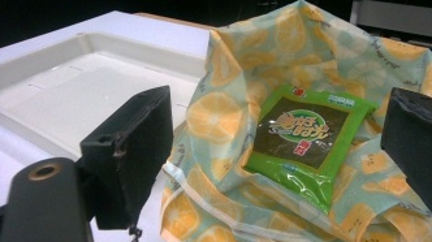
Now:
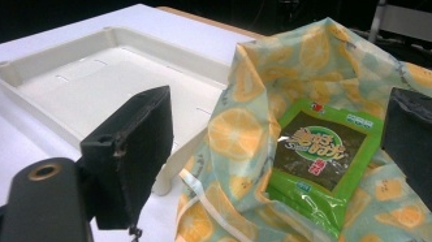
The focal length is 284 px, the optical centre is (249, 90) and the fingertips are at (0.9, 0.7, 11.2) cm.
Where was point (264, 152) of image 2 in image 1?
[244, 131]
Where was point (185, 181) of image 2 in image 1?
[167, 172]
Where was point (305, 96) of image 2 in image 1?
[286, 83]
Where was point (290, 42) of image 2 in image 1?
[265, 25]
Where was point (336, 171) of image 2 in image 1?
[321, 149]
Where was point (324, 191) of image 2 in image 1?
[310, 170]
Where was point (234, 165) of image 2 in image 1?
[215, 149]
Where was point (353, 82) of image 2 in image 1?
[332, 66]
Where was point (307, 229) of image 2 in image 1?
[293, 201]
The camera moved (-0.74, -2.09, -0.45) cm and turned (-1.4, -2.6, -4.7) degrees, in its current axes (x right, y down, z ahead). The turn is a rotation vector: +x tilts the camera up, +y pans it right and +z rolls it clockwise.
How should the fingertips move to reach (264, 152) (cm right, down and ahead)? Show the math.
Same point in image 1: (244, 131)
Lens distortion: small
With the camera's turn undone = (244, 131) rotated by (1.4, 2.6, 4.7) degrees = (254, 124)
Shift in y = 124 - 152 = -28 px
Pixels from centre = 124 - 90 = 34 px
Depth = (focal length × move down - pixels from centre × move ahead) / shift = (284 × (-2.09) - 34 × (-0.45)) / (-28) = (-593.56 - (-15.3)) / (-28) = -578.26 / (-28) = 20.7 cm
Right of the camera = (x - centre x) × depth / focal length = (264 - 249) × 20.7 / 284 = 1.1 cm
Down from the camera = (y - centre y) × depth / focal length = (152 - 90) × 20.7 / 284 = 4.5 cm
Offset = (right, down, depth) - fingertips = (1.1, 4.5, 20.7) - (0.9, 0.7, 11.2) = (0.2, 3.8, 9.5) cm
Between the fingers? no
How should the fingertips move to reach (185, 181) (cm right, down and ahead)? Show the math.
Same point in image 1: (167, 172)
Lens distortion: small
With the camera's turn undone = (167, 172) rotated by (1.4, 2.6, 4.7) degrees = (175, 157)
Shift in y = 157 - 181 = -24 px
Pixels from centre = 157 - 90 = 67 px
Depth = (focal length × move down - pixels from centre × move ahead) / shift = (284 × (-2.09) - 67 × (-0.45)) / (-24) = (-593.56 - (-30.15)) / (-24) = -563.41 / (-24) = 23.5 cm
Right of the camera = (x - centre x) × depth / focal length = (185 - 249) × 23.5 / 284 = -5.3 cm
Down from the camera = (y - centre y) × depth / focal length = (181 - 90) × 23.5 / 284 = 7.5 cm
Offset = (right, down, depth) - fingertips = (-5.3, 7.5, 23.5) - (0.9, 0.7, 11.2) = (-6.2, 6.8, 12.3) cm
Between the fingers? no
